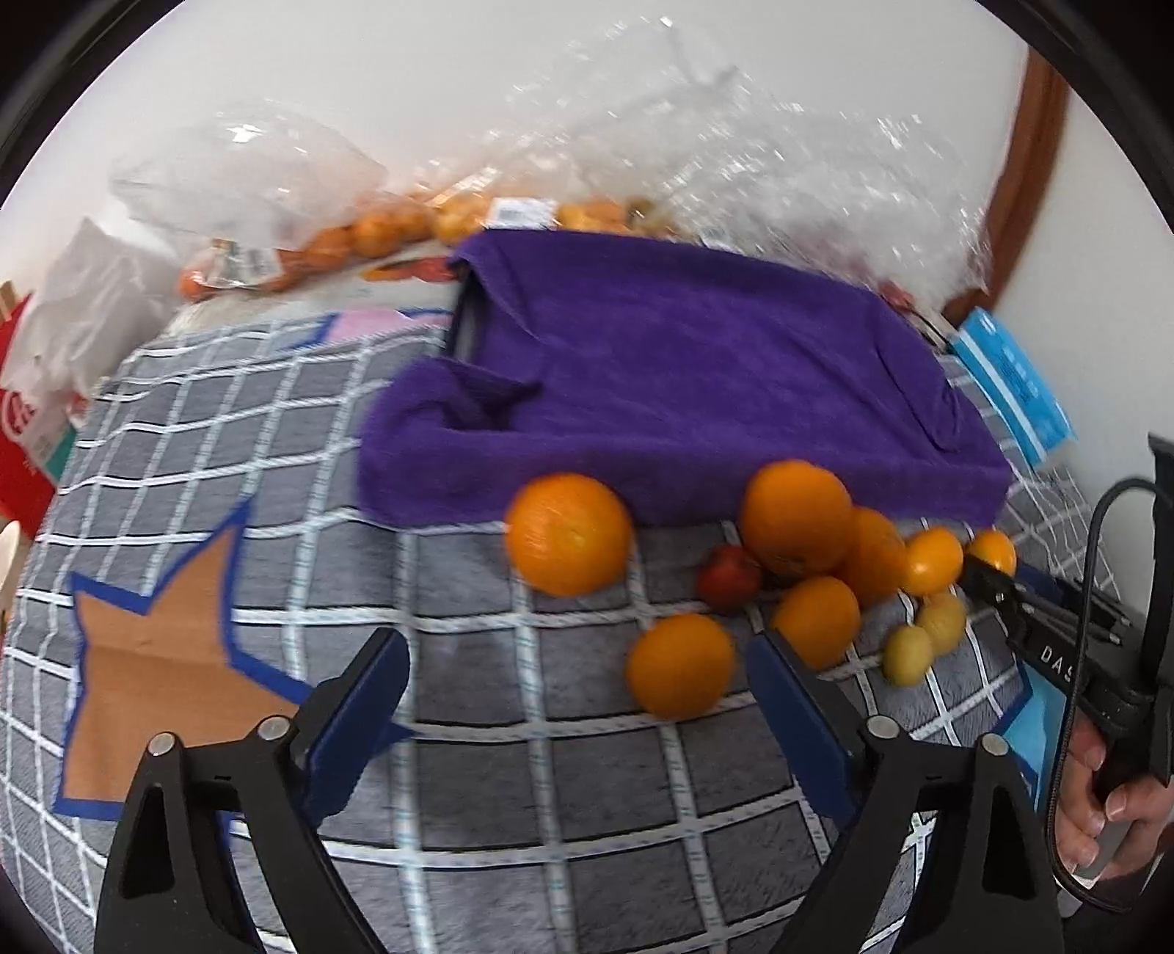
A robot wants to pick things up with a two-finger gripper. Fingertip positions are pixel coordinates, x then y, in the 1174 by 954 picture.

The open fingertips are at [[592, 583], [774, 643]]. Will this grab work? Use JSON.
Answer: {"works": false, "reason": "slips"}

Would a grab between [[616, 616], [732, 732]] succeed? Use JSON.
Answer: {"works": true}

